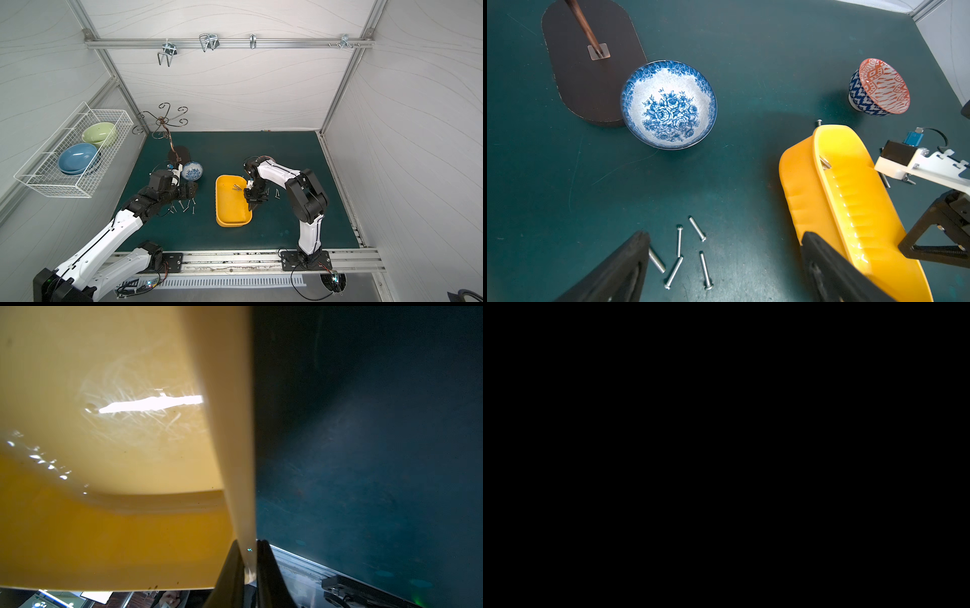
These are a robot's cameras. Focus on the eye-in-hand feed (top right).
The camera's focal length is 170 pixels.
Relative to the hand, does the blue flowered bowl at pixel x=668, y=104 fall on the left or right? Left.
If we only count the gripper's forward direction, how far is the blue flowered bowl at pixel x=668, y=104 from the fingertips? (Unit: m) 0.19 m.
